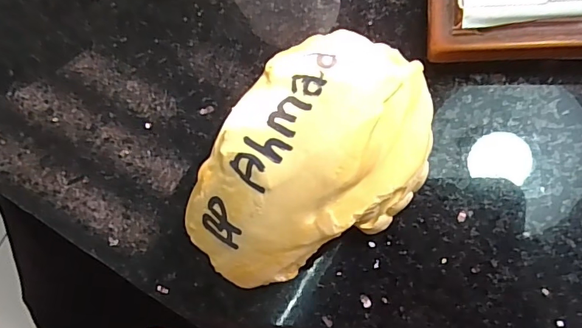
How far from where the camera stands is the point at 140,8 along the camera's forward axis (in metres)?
0.152

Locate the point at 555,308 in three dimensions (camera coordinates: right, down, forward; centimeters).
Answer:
(7.1, 3.9, 11.6)

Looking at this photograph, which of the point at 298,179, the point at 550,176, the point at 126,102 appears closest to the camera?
the point at 298,179

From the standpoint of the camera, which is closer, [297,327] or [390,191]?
[390,191]

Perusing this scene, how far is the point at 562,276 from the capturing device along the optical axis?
4.62 inches

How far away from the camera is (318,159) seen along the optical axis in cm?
9.8

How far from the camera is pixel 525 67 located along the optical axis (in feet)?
0.417

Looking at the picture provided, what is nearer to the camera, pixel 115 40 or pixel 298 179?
pixel 298 179

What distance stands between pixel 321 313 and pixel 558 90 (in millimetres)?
91

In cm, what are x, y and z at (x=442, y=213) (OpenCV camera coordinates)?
(4.3, 1.4, 12.6)

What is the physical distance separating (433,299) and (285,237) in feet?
0.159

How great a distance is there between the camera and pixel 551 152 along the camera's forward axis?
122 mm

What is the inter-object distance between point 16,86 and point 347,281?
0.400 feet

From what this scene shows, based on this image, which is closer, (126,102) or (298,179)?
(298,179)

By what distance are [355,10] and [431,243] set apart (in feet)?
0.234

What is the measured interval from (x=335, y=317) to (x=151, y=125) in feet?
0.263

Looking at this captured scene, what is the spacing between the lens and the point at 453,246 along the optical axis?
12.3 cm

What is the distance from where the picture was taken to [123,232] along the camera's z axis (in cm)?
14.2

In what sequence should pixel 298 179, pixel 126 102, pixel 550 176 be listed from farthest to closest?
pixel 126 102 > pixel 550 176 > pixel 298 179

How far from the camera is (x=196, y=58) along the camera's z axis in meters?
0.146

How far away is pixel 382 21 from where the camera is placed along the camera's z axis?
0.448ft

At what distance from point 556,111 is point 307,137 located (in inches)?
2.92

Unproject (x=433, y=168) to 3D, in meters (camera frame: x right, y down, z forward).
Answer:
(0.041, 0.001, 0.128)
